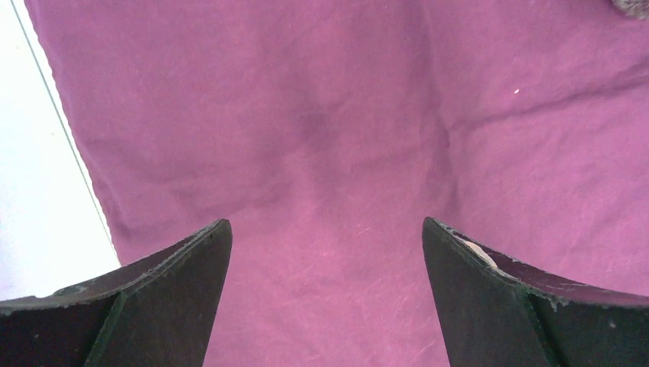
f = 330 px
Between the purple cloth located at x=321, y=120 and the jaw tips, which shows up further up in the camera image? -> the purple cloth located at x=321, y=120
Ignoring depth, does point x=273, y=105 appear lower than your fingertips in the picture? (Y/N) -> N
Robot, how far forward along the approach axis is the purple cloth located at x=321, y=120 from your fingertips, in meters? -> 0.104 m
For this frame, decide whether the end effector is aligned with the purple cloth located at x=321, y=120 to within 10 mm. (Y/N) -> N
